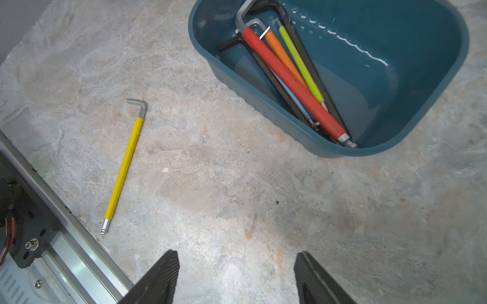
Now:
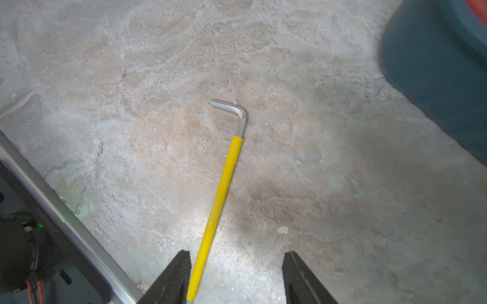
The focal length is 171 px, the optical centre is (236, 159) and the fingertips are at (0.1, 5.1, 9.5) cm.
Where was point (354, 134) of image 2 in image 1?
[204, 109]
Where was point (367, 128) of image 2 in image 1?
[211, 106]
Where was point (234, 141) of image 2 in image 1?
[137, 120]
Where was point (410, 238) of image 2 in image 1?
[233, 164]
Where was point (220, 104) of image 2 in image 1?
[131, 100]
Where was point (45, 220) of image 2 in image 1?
[22, 182]
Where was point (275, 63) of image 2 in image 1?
[163, 76]
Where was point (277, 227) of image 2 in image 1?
[162, 168]
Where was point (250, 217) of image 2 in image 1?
[147, 164]
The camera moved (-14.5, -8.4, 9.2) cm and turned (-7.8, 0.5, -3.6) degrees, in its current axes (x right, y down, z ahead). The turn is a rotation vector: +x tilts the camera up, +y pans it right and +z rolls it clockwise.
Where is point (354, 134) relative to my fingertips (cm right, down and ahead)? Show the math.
Match in image 1: (204, 109)
Lens distortion: small
With the camera's turn undone = (204, 109) rotated by (7.8, -0.5, 3.6) degrees = (205, 80)
Shift in x = 205 - 354 = -149 px
Pixels from centre = 205 - 236 = -31 px
Depth = (focal length * move right - pixels from centre * move ahead) / shift = (171 * (-14.5) - (-31) * 9.2) / (-149) = (-2479.5 - (-285.2)) / (-149) = -2194.3 / (-149) = 14.7 cm
Right of the camera = (x - centre x) * depth / focal length = (354 - 236) * 14.7 / 171 = 10.1 cm
Down from the camera = (y - centre y) * depth / focal length = (134 - 159) * 14.7 / 171 = -2.1 cm
From the fingertips = (right, down, depth) - fingertips = (10.1, -2.1, 14.7) - (0.1, 5.1, 9.5) = (10.0, -7.2, 5.2) cm
Between the fingers? no
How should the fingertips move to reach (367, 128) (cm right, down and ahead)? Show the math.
Match in image 1: (211, 106)
Lens distortion: small
With the camera's turn undone = (211, 106) rotated by (7.8, -0.5, 3.6) degrees = (212, 77)
Shift in x = 212 - 367 = -155 px
Pixels from centre = 212 - 236 = -24 px
Depth = (focal length * move right - pixels from centre * move ahead) / shift = (171 * (-14.5) - (-24) * 9.2) / (-155) = (-2479.5 - (-220.8)) / (-155) = -2258.7 / (-155) = 14.6 cm
Right of the camera = (x - centre x) * depth / focal length = (367 - 236) * 14.6 / 171 = 11.2 cm
Down from the camera = (y - centre y) * depth / focal length = (128 - 159) * 14.6 / 171 = -2.6 cm
From the fingertips = (right, down, depth) - fingertips = (11.2, -2.6, 14.6) - (0.1, 5.1, 9.5) = (11.1, -7.7, 5.1) cm
Between the fingers? no
